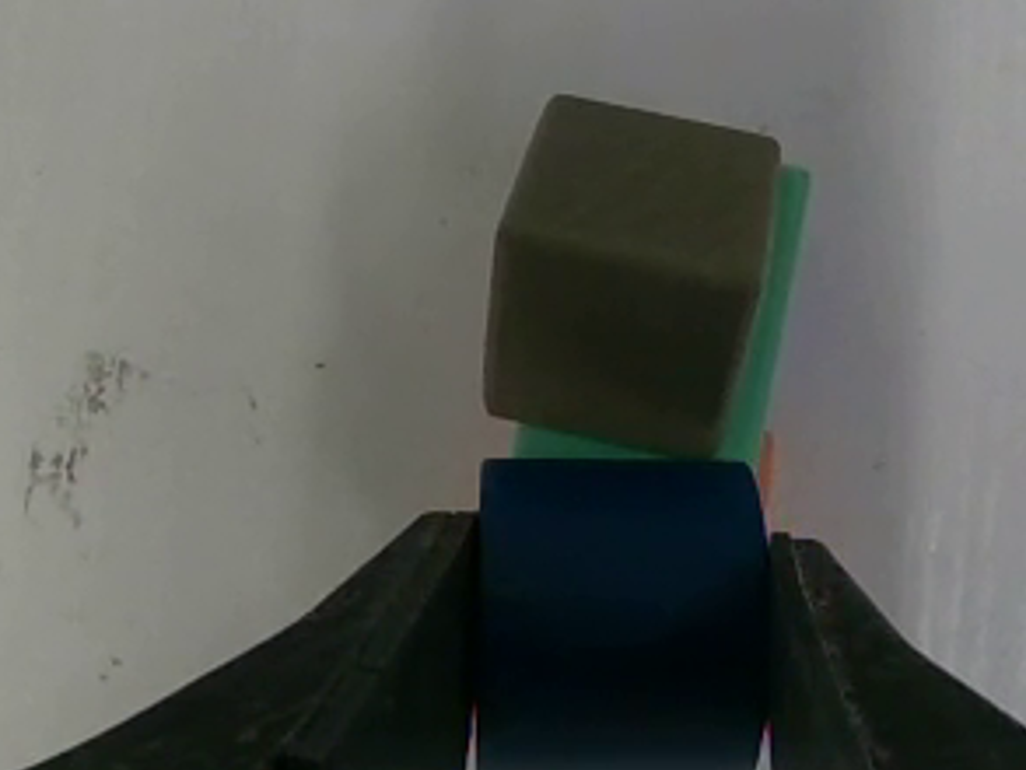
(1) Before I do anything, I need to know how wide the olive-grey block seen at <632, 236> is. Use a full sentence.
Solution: Side to side, the width of the olive-grey block seen at <632, 236> is about 2.9cm.
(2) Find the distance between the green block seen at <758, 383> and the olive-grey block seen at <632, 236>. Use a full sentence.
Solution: Between the green block seen at <758, 383> and the olive-grey block seen at <632, 236>, the distance is 2.9cm.
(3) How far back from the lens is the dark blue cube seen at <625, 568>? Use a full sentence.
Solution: Relative to the camera, the dark blue cube seen at <625, 568> sits at a depth of 14.4cm.
